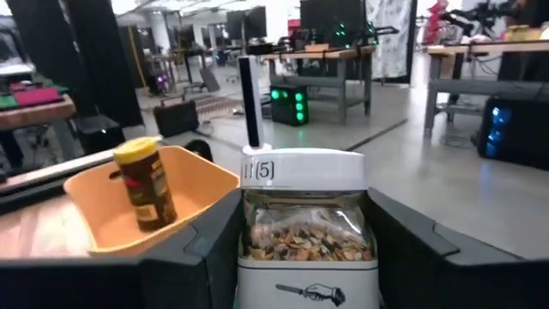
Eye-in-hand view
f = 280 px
- point (78, 21) distance from lens (meters): 3.3
- distance from camera to the yellow-capped jar (meters): 0.3
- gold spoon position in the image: not in view
